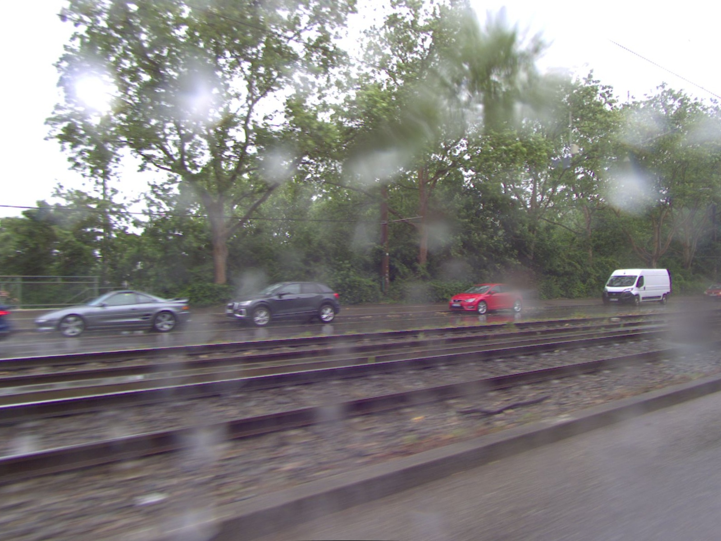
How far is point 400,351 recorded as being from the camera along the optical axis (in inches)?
299

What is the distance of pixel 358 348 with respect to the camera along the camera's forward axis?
8.16m

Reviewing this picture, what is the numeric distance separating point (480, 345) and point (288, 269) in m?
15.2

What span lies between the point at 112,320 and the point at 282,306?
17.3ft

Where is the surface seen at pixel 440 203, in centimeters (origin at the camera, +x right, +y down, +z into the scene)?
(517, -414, 2871)

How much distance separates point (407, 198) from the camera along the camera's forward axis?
35530 mm

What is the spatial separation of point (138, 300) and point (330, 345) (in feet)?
25.6

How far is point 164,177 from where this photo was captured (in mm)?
23047

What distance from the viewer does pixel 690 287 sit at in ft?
161

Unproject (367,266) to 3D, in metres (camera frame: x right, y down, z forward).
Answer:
(0.45, -0.24, 26.96)

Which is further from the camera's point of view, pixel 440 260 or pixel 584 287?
pixel 584 287

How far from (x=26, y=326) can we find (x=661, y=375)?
457 inches

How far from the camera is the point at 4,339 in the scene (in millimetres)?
8969

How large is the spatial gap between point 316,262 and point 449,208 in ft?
30.7

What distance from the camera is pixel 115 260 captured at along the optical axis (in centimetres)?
2306

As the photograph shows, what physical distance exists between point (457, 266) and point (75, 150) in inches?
843

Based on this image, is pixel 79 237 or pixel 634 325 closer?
pixel 634 325

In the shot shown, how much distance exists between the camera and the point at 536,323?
44.8 ft

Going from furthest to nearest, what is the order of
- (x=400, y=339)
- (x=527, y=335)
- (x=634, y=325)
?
(x=634, y=325) > (x=527, y=335) > (x=400, y=339)

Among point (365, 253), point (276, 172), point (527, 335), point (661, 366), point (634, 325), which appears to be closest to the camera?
point (661, 366)

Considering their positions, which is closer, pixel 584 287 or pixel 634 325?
pixel 634 325

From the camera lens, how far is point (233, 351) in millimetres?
8278

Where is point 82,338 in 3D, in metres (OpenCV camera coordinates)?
(-7.73, 1.82, 12.14)
